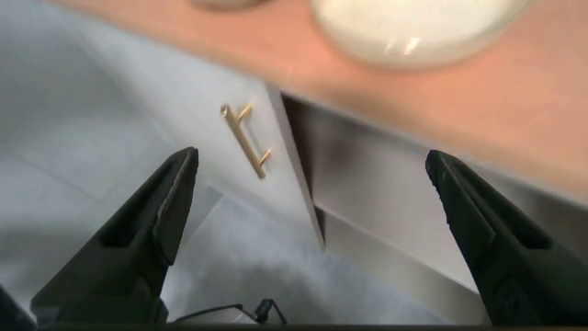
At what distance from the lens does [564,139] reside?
15.4 centimetres

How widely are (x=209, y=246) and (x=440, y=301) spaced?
669 millimetres

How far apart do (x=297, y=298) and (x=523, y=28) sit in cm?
80.4

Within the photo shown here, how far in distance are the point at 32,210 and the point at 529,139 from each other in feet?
2.391

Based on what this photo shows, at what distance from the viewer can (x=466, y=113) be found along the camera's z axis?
6.73 inches

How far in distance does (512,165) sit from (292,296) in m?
0.795

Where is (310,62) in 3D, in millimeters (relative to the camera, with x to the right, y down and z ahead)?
(12, -74, 215)

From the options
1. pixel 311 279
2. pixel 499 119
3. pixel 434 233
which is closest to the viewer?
pixel 499 119

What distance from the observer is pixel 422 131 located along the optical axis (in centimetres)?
17.0

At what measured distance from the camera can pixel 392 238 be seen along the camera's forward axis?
19.78 inches

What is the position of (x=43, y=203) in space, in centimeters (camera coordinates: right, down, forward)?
(-47.2, 7.3, 56.0)

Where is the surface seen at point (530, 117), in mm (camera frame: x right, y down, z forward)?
(130, -26, 164)

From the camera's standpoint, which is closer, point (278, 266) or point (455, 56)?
point (455, 56)

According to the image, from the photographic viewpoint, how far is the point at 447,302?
2.204 ft

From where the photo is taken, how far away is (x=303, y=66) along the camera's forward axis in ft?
0.698

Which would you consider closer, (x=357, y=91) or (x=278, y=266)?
(x=357, y=91)

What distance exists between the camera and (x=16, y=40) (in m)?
0.432

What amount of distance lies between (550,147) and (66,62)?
0.630 meters

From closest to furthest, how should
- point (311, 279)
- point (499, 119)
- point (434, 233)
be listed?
1. point (499, 119)
2. point (434, 233)
3. point (311, 279)

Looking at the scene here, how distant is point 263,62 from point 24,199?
57.3 cm

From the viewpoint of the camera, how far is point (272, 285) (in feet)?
2.861

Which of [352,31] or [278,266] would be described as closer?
[352,31]

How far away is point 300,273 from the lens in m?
0.867
